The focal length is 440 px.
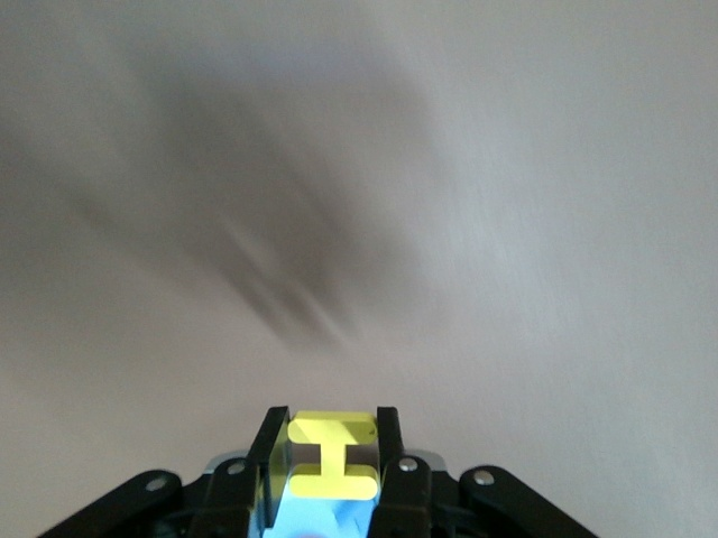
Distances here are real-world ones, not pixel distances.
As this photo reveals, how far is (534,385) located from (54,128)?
28.4 cm

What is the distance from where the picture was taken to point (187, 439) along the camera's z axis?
263mm

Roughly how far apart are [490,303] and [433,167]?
0.077 metres

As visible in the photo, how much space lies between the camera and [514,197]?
211 mm

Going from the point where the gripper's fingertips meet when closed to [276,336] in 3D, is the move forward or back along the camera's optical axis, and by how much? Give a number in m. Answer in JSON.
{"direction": "forward", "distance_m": 0.076}

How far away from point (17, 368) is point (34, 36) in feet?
0.601

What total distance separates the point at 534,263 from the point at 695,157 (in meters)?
0.087

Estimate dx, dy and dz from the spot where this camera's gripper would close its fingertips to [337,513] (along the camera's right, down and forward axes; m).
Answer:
(-0.004, 0.087, 0.097)

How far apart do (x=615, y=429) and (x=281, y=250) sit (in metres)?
0.213

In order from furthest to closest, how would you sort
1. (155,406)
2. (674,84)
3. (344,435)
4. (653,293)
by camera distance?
(155,406) → (653,293) → (674,84) → (344,435)

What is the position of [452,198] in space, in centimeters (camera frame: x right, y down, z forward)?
(4.5, -3.5, 21.3)

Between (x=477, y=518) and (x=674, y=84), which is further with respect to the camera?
(x=674, y=84)

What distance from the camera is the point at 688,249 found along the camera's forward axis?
0.214 metres

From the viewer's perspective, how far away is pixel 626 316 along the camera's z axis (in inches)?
8.87

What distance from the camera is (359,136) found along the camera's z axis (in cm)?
20.7

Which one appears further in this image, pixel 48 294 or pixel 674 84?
pixel 48 294

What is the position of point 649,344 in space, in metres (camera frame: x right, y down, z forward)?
(0.153, 0.039, 0.229)

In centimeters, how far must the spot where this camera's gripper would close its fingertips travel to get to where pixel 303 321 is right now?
8.2

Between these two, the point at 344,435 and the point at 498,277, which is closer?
the point at 344,435

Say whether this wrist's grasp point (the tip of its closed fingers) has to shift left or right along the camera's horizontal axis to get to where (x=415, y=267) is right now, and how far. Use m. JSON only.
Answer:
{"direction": "right", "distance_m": 0.039}

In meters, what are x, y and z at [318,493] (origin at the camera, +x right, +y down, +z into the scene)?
(-0.015, 0.078, 0.150)

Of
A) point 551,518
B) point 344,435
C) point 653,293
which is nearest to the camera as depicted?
point 551,518

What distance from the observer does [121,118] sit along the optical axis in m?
0.211

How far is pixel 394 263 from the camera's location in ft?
0.736

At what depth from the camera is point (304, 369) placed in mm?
245

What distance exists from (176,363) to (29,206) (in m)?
0.113

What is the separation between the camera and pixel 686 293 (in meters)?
0.220
